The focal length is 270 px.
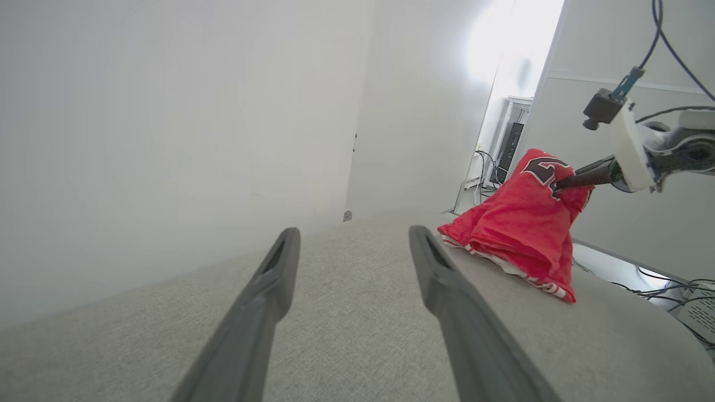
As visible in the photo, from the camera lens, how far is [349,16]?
0.545 meters

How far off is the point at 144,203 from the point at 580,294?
1.841 ft

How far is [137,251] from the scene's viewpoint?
0.379m

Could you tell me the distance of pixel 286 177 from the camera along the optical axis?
54.1 centimetres

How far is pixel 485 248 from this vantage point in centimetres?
38.6

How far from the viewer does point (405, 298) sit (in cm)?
26.5

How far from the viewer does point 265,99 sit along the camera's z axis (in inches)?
18.10

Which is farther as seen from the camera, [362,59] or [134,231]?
[362,59]

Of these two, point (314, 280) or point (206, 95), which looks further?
point (206, 95)

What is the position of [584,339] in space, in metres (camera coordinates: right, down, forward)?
(0.211, 0.139, 0.245)

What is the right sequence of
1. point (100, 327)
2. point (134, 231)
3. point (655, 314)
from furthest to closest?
point (134, 231), point (655, 314), point (100, 327)

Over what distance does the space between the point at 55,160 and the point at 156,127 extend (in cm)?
11.1

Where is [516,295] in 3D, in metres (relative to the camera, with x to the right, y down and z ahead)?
(0.172, 0.114, 0.293)

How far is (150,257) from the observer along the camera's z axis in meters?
0.394

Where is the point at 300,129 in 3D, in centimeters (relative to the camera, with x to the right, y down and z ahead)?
(-11.1, -11.9, 53.3)

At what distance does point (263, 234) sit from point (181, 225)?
15.3 cm

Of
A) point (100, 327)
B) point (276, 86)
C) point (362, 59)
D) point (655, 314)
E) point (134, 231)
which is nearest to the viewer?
point (100, 327)

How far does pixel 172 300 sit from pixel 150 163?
212mm

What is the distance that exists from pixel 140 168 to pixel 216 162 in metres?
0.100

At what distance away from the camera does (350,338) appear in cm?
21.7

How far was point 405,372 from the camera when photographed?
0.637ft

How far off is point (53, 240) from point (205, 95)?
0.257 metres
